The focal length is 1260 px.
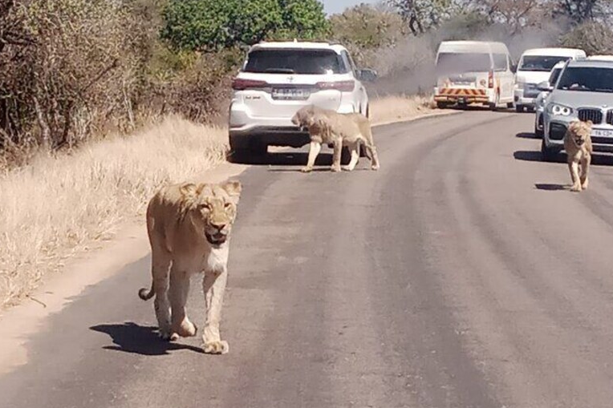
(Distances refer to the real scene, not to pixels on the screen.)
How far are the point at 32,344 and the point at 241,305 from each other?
172 cm

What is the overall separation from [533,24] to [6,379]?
63118 mm

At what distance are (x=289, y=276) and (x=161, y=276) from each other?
2.58m

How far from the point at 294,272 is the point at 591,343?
3004mm

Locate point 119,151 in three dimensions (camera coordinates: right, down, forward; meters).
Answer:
(-2.69, -0.76, 18.05)

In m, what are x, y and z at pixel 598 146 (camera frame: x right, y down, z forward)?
(4.61, -0.91, 19.94)

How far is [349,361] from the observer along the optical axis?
7.33 m

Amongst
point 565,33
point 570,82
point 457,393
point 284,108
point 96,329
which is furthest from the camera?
point 565,33

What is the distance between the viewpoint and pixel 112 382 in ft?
22.4

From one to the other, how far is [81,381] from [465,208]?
811 centimetres

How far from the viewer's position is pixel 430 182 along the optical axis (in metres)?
17.0

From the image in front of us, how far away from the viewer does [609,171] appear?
19.6 m

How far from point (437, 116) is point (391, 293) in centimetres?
2560

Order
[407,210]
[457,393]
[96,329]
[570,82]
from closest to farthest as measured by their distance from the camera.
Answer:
[457,393] < [96,329] < [407,210] < [570,82]

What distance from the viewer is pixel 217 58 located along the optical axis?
104ft

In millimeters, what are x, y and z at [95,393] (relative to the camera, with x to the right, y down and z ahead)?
(-1108, 996, 6611)

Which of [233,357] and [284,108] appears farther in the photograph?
[284,108]

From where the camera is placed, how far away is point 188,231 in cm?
716

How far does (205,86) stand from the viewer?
87.4 ft

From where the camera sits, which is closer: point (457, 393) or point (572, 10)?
point (457, 393)

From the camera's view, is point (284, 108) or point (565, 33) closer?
point (284, 108)

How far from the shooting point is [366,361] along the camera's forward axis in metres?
7.36

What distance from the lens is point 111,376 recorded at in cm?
695
